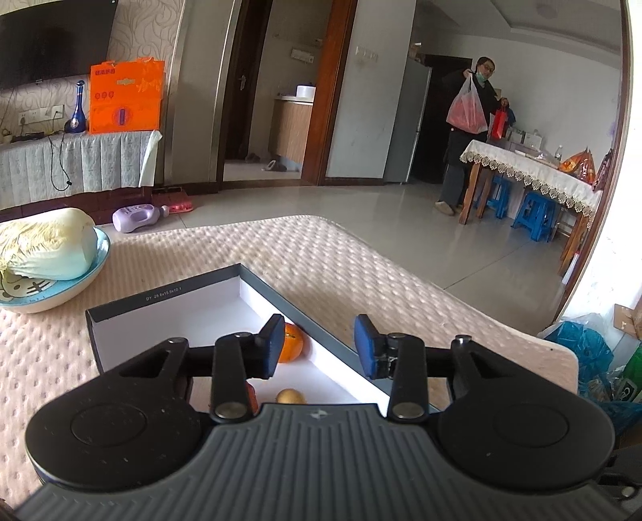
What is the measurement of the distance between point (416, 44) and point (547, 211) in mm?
2320

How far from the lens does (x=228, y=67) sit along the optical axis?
5.657 ft

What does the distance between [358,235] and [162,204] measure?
1.246 metres

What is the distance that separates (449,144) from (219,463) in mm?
2870

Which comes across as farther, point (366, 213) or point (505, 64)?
point (505, 64)

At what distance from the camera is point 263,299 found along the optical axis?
0.294 m

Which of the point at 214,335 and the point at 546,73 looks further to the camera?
the point at 546,73

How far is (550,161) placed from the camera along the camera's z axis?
1.828 m

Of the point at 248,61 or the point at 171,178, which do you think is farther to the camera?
the point at 248,61

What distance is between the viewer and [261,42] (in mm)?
2775

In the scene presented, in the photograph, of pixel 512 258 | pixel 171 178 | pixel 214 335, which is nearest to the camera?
pixel 214 335

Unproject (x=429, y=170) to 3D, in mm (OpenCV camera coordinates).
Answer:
(1570, -1157, 3977)

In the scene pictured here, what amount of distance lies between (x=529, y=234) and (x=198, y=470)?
3.573m

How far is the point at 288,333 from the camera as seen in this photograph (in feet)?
0.803

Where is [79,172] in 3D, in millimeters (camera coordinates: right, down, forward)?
(-1250, -411, 1142)

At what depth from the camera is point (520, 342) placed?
1.037 feet

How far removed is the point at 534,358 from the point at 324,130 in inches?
100.78

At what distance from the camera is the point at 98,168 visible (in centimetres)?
120.4

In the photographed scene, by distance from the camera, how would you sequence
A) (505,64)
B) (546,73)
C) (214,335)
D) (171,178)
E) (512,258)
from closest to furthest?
(214,335)
(171,178)
(512,258)
(546,73)
(505,64)

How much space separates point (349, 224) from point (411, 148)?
189.9 cm

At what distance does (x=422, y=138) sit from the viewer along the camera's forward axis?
12.446 feet

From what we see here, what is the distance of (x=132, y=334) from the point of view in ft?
0.756

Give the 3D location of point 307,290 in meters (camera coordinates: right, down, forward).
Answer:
(-0.016, 0.048, 0.370)
